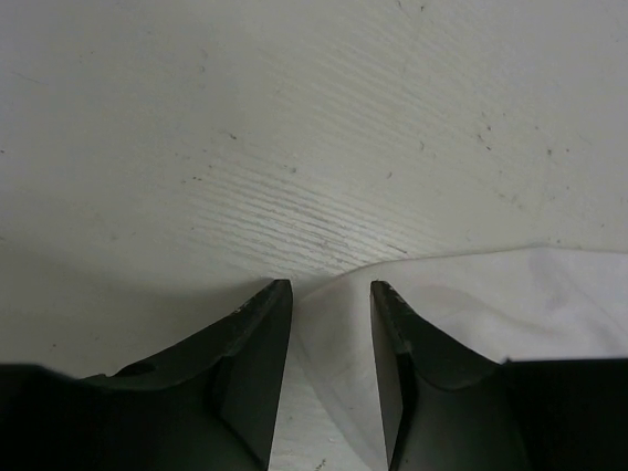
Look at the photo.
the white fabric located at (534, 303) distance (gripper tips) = 0.114m.
